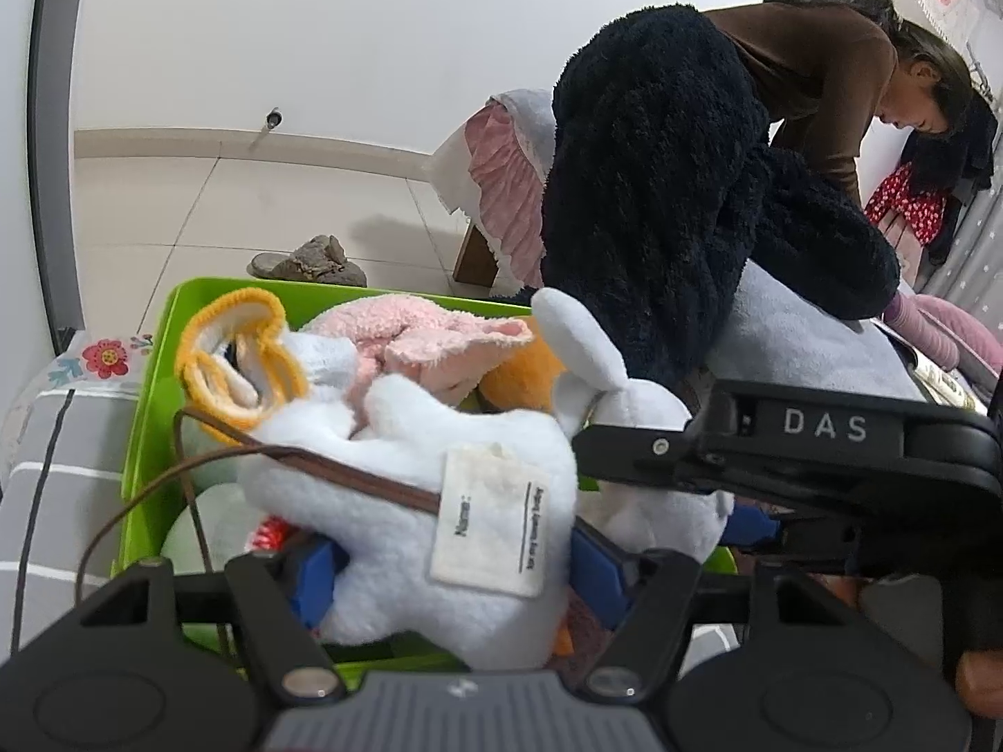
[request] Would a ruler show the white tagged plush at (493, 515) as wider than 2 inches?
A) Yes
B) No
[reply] B
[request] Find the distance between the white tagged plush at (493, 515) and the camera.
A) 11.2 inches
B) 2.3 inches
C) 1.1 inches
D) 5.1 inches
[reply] D
